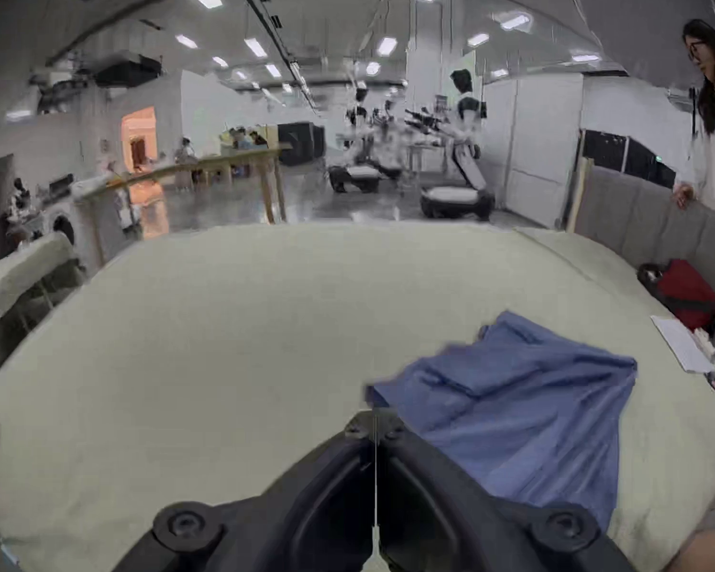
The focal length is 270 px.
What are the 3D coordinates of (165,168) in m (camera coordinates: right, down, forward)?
(-1.275, -0.782, 1.409)

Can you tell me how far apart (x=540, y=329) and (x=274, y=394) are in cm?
42.1

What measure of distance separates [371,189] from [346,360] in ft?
11.902

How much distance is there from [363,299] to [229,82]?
8610 millimetres

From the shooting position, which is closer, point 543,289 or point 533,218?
point 543,289

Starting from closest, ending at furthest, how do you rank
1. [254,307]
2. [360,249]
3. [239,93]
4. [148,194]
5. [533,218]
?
[254,307] < [360,249] < [533,218] < [148,194] < [239,93]

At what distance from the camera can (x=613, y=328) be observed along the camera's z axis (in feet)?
1.351

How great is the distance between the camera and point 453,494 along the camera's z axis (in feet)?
0.190

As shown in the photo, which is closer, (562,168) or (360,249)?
(360,249)

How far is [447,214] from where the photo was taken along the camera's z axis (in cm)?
239.5

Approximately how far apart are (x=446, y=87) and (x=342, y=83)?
3175 mm

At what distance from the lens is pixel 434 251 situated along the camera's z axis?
747 millimetres

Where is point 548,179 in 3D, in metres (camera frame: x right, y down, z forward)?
(2.019, -1.167, 2.293)

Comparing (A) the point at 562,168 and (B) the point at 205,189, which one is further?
(B) the point at 205,189

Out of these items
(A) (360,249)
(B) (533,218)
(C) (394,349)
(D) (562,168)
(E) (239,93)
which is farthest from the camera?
(E) (239,93)

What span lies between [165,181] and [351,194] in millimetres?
5091

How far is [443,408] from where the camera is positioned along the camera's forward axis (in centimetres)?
28.7

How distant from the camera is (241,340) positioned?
418 millimetres

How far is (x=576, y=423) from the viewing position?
247 mm

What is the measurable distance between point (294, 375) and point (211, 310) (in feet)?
0.844

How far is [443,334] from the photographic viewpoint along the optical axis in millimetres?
429

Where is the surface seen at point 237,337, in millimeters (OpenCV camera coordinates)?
(-201, 85, 425)

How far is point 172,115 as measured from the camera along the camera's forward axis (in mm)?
4660
